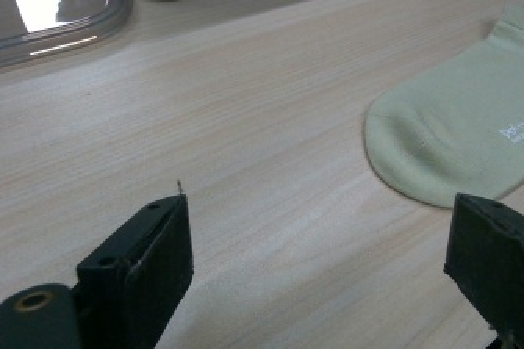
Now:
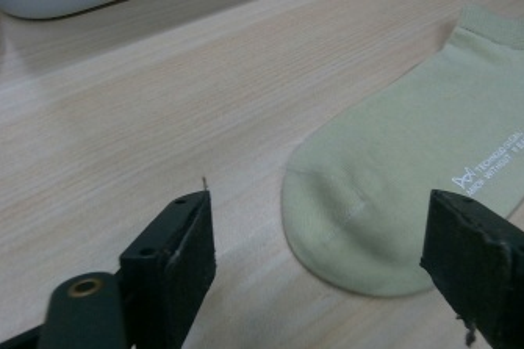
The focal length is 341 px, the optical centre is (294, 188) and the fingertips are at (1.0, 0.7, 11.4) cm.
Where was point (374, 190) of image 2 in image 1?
[438, 130]
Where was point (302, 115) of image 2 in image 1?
[376, 77]
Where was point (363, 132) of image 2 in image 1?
[427, 91]
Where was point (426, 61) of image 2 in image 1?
[473, 46]
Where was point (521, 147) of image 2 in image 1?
out of view
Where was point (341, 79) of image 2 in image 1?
[405, 55]
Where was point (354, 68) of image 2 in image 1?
[414, 48]
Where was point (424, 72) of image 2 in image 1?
[473, 54]
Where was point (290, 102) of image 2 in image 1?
[365, 69]
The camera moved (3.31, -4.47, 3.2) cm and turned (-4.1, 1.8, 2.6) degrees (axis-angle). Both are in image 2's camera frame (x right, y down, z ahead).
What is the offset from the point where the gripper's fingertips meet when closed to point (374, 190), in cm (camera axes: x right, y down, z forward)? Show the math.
Match in image 1: (438, 130)
Lens distortion: small
Corrected for the turn = (438, 130) rotated by (4.1, -1.8, -2.6) degrees = (424, 99)
Disparity in y = 99 - 190 = -91 px
Pixels from centre = 99 - 188 = -89 px
Depth = (focal length · move down - pixels from centre · move ahead) / disparity = (341 · (-4.47) - (-89) · 3.2) / (-91) = (-1524.27 - (-284.8)) / (-91) = -1239.47 / (-91) = 13.6 cm
Right of the camera = (x - centre x) · depth / focal length = (374 - 294) · 13.6 / 341 = 3.2 cm
Down from the camera = (y - centre y) · depth / focal length = (190 - 188) · 13.6 / 341 = 0.1 cm
From the fingertips = (right, down, depth) - fingertips = (3.2, 0.1, 13.6) - (1.0, 0.7, 11.4) = (2.2, -0.6, 2.2) cm
Would the fingertips close on that exact spot? no
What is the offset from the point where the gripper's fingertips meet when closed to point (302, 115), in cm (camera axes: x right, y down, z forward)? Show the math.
Match in image 1: (376, 77)
Lens distortion: small
Corrected for the turn = (376, 77) rotated by (4.1, -1.8, -2.6) degrees = (361, 47)
Disparity in y = 47 - 115 = -68 px
Pixels from centre = 47 - 188 = -141 px
Depth = (focal length · move down - pixels from centre · move ahead) / disparity = (341 · (-4.47) - (-141) · 3.2) / (-68) = (-1524.27 - (-451.2)) / (-68) = -1073.07 / (-68) = 15.8 cm
Right of the camera = (x - centre x) · depth / focal length = (302 - 294) · 15.8 / 341 = 0.4 cm
Down from the camera = (y - centre y) · depth / focal length = (115 - 188) · 15.8 / 341 = -3.4 cm
From the fingertips = (right, down, depth) - fingertips = (0.4, -3.4, 15.8) - (1.0, 0.7, 11.4) = (-0.6, -4.1, 4.4) cm
Would the fingertips close on that exact spot? no
